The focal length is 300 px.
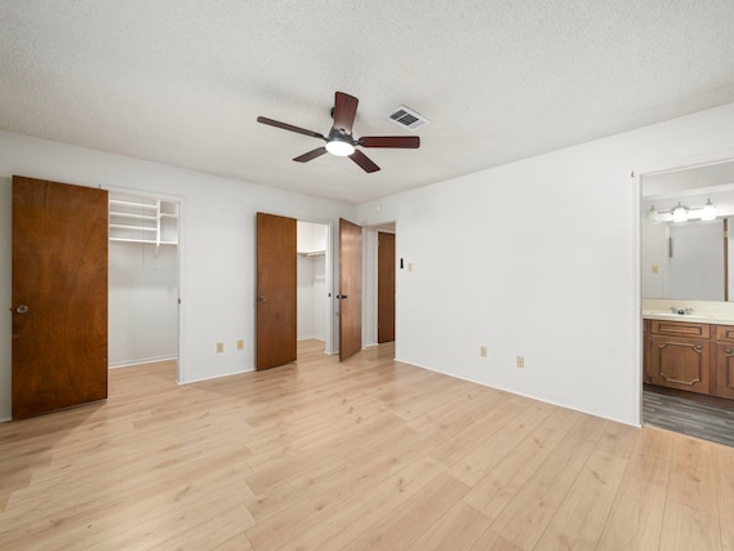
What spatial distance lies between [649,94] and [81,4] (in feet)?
10.6

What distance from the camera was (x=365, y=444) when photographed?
7.29 feet

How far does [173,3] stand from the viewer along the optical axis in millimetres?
1416

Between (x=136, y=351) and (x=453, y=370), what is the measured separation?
436 cm

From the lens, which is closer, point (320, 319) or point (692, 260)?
point (692, 260)

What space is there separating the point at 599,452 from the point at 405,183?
11.0ft

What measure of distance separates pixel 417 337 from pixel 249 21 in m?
3.64

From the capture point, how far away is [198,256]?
3746 millimetres

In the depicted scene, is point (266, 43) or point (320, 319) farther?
point (320, 319)

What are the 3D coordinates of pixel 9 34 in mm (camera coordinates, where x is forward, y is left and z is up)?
(1641, 1826, 1240)

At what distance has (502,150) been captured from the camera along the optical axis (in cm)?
290

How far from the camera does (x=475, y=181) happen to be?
3527mm

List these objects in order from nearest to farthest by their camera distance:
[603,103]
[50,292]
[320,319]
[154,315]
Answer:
[603,103], [50,292], [154,315], [320,319]

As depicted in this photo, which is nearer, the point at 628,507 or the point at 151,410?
the point at 628,507

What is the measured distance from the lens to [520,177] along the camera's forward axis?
10.3 feet

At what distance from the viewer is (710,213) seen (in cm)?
314

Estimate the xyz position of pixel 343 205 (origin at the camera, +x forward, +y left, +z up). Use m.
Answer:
(5.16, 0.37, 1.18)

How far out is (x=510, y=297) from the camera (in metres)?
3.19

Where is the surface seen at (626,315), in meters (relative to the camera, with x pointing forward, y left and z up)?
(2.46, -2.19, -0.33)

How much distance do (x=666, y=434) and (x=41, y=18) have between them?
4670 millimetres

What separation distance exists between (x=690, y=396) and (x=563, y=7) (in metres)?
3.72

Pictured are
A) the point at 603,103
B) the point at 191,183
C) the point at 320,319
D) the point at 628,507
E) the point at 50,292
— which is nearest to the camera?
the point at 628,507

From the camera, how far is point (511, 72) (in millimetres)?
1796
